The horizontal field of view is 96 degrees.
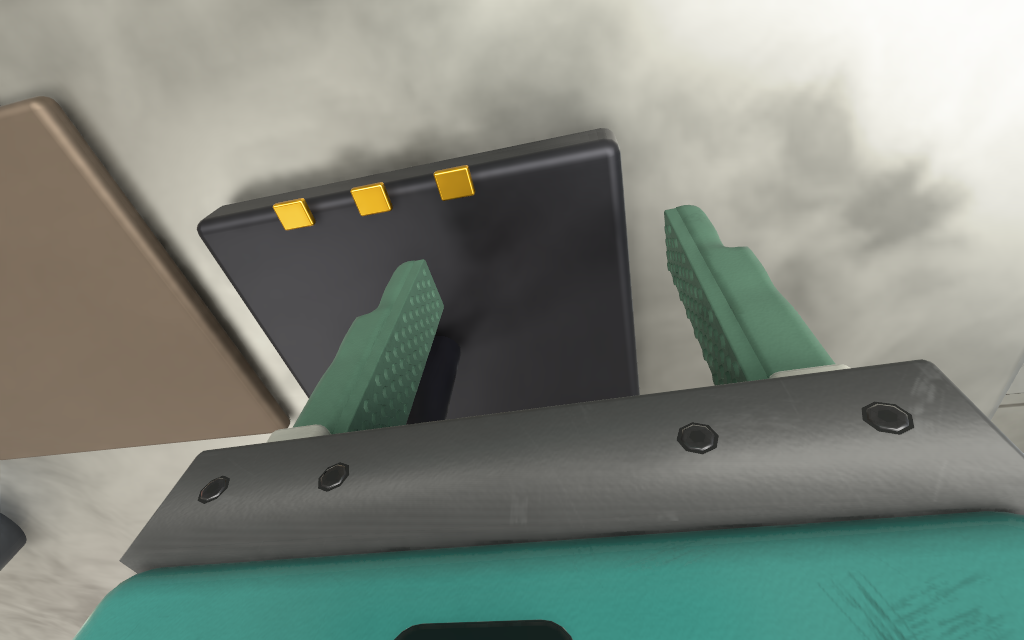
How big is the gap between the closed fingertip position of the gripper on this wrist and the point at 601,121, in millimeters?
56

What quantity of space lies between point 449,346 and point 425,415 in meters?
0.037

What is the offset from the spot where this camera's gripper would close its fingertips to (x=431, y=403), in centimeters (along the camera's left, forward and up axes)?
(3.9, 1.1, -4.8)

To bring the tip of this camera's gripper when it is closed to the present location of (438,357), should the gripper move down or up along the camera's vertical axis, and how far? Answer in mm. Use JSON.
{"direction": "down", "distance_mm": 33}

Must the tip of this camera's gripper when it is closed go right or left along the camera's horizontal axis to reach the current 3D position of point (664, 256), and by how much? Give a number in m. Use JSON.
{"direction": "right", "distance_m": 0.052}

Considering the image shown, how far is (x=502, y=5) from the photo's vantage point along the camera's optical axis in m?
0.144

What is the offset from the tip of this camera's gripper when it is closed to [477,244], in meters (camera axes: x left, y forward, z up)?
(0.023, 0.018, 0.009)

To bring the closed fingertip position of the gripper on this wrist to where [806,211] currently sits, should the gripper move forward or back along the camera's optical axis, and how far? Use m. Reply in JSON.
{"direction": "forward", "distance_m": 0.025}

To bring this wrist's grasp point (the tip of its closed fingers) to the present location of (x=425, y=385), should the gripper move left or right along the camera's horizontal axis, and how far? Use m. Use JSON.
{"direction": "left", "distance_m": 0.042}

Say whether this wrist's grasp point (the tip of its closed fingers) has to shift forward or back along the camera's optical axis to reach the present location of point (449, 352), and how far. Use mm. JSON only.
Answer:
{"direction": "forward", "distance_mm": 33}

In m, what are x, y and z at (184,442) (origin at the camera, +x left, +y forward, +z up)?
(0.206, 0.291, -0.077)

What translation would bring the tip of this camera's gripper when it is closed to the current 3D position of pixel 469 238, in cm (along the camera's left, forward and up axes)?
(2.6, 1.7, 1.1)

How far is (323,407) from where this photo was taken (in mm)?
101

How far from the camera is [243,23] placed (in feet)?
0.497

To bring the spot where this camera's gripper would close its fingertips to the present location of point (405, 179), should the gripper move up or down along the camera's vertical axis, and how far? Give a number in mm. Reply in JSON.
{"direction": "up", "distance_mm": 30}

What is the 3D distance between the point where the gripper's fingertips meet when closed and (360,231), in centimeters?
7.0

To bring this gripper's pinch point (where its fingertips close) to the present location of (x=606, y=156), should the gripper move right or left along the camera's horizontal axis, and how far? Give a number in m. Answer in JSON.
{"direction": "right", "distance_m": 0.019}

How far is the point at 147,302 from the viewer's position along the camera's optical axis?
0.212m
